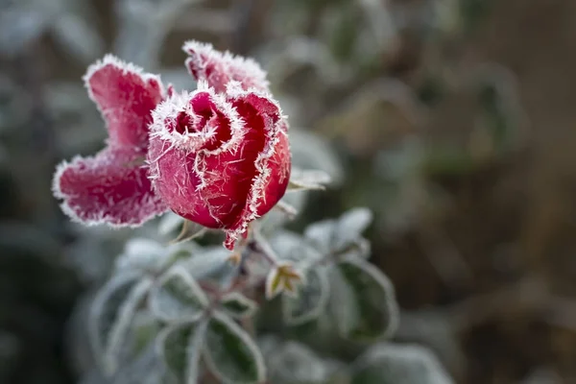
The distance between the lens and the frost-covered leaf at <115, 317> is 11.5 inches.
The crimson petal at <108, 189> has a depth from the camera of 9.8 inches.
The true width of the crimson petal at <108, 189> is 0.7 inches.
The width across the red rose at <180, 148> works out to 2.0 inches.
